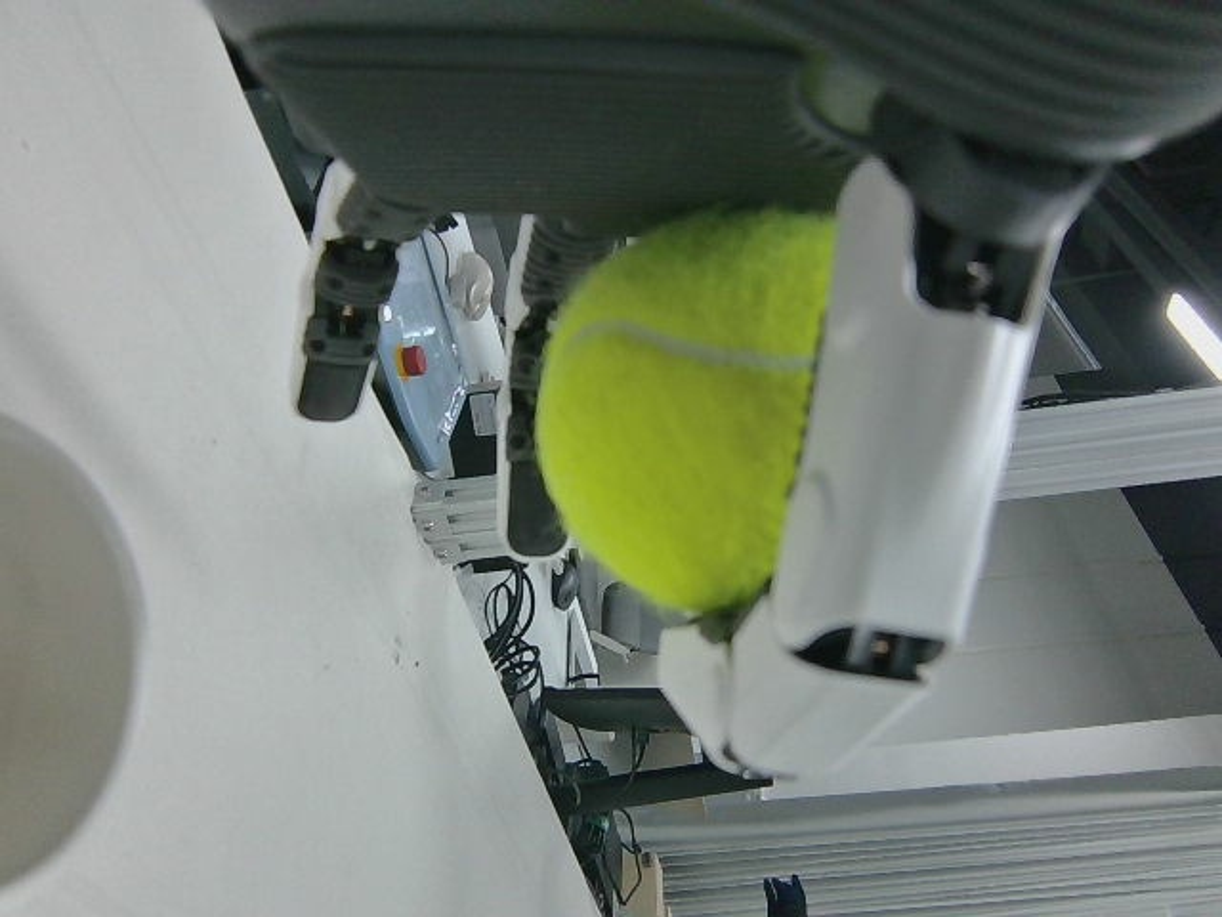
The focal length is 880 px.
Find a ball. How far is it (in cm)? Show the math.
Position in the image: (697, 402)
Endpoints: (641, 590), (704, 215)
Size in the image = √((704 − 641)² + (590 − 215)²) = 380 px
Real size ≈ 4.8 cm
Distance = focal length × real size / size in the image = 880 × 4.8 / 380 = 11.1 cm
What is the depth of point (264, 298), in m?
0.477
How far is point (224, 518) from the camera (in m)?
0.416
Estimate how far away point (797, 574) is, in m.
0.084
